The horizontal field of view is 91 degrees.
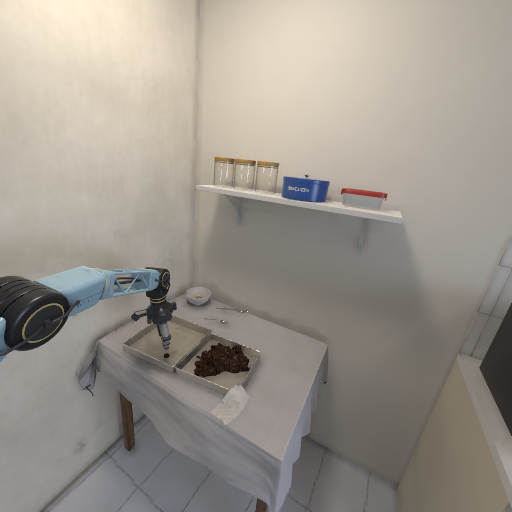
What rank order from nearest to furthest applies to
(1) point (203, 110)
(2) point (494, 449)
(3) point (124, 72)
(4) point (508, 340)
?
(2) point (494, 449), (4) point (508, 340), (3) point (124, 72), (1) point (203, 110)

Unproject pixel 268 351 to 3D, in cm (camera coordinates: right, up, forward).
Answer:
(6.0, -45.7, 119.9)

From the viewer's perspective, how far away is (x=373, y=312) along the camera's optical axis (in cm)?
121.2

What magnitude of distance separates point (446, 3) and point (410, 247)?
2.783 ft

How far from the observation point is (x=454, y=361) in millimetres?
1101

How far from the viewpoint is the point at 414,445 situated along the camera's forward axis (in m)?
1.28

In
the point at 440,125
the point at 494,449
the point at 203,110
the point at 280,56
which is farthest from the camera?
the point at 203,110

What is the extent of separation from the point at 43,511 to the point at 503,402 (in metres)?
1.91

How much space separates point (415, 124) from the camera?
964mm

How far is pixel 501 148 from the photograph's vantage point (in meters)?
0.87

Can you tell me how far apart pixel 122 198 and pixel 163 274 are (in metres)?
0.47

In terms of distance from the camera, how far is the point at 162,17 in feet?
3.56

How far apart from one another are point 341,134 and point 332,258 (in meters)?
0.56

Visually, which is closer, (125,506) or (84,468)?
(125,506)

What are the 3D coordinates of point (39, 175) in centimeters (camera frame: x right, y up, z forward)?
(-72.7, 27.0, 84.2)

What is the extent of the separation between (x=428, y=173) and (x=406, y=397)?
3.466ft

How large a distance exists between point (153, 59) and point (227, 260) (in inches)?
40.61

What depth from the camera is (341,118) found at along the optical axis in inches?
42.32

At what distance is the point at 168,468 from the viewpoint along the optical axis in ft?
4.43

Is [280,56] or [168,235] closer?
[280,56]

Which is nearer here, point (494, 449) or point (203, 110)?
point (494, 449)

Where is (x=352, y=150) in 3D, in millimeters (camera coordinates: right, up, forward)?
(418, 457, 1085)

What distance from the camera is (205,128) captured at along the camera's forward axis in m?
1.39
